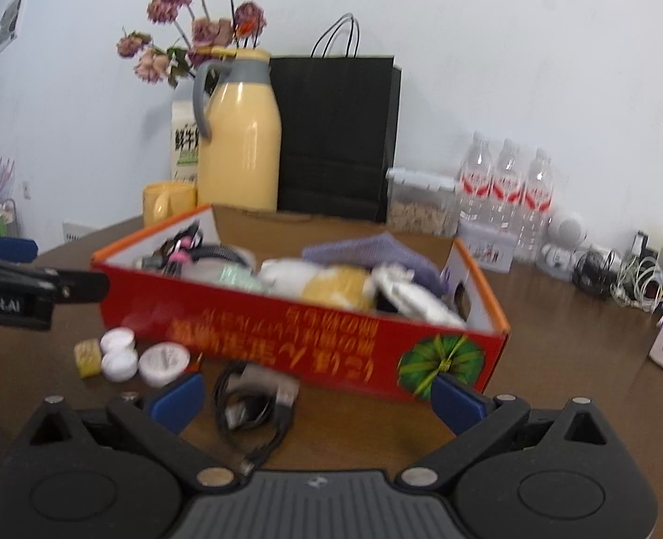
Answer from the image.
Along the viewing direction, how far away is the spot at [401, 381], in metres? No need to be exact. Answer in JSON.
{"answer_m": 0.23}
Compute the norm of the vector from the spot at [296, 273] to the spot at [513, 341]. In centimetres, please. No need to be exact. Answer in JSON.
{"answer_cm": 24}
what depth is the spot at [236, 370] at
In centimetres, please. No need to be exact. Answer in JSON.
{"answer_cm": 22}
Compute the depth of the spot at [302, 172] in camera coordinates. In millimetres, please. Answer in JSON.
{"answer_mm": 630}
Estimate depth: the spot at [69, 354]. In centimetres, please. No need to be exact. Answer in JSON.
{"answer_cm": 23}
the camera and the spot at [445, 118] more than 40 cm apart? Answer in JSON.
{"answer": true}
